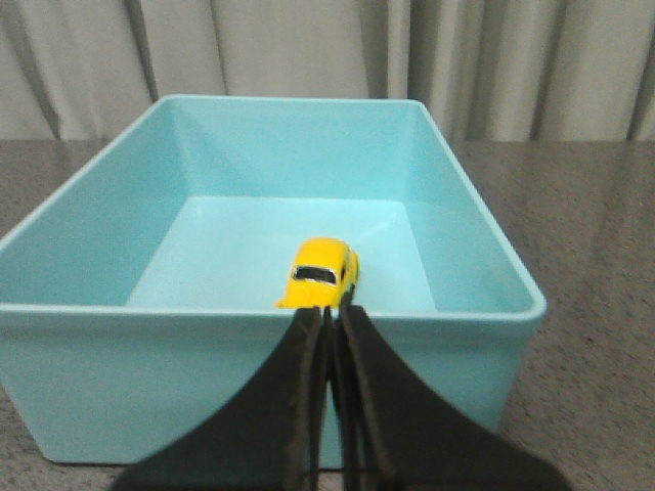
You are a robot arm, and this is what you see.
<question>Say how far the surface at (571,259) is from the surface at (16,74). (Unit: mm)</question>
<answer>About 650 mm.</answer>
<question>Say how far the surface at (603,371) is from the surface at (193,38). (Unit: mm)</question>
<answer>About 536 mm.</answer>
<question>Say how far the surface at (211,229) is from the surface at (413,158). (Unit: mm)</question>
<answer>About 196 mm.</answer>
